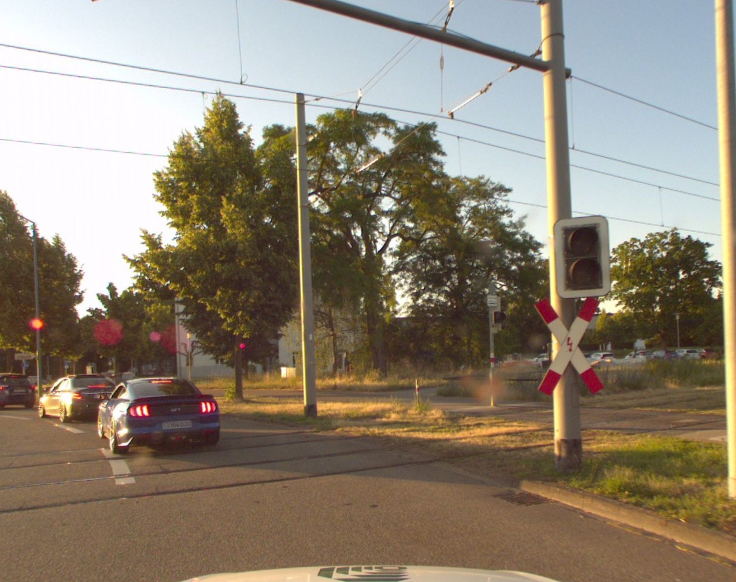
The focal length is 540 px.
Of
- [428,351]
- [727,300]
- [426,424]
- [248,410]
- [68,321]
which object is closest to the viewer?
[727,300]

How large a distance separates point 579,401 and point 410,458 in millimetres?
10491

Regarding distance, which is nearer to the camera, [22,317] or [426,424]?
[426,424]

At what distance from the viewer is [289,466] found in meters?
7.83

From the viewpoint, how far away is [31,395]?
23240mm

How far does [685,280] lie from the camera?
7176cm

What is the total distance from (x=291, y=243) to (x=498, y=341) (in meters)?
18.5

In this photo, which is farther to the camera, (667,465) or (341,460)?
(341,460)

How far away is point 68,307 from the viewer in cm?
3230

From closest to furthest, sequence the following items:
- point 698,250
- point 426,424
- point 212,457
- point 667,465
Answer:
point 667,465 < point 212,457 < point 426,424 < point 698,250

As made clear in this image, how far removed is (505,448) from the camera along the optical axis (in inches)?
353

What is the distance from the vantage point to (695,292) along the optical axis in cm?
6822

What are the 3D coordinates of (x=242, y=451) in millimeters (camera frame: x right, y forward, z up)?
(-2237, 9280, -2794)

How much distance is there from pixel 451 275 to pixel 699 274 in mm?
46394

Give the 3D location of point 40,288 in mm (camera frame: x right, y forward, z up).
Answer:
(-18413, 30343, 92)

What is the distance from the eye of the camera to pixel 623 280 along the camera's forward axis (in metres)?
76.3

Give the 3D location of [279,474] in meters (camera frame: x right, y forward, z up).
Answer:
(-1.24, 7.27, -2.51)

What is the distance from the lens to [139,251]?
18111 millimetres

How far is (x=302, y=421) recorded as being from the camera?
13580 millimetres

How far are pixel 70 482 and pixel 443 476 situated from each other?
5022 mm

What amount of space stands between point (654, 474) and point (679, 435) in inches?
186

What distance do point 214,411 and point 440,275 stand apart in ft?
85.1

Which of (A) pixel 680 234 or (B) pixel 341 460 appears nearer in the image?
(B) pixel 341 460
